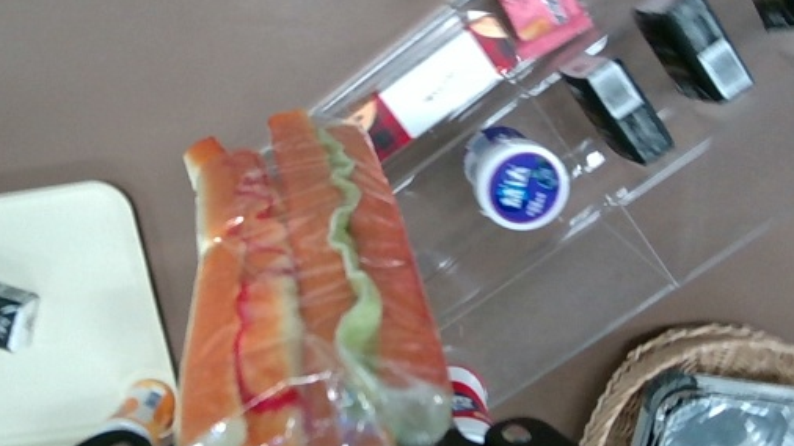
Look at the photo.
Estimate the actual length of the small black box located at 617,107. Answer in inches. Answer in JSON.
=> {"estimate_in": 3.2}
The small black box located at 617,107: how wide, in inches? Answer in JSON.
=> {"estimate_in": 1.5}
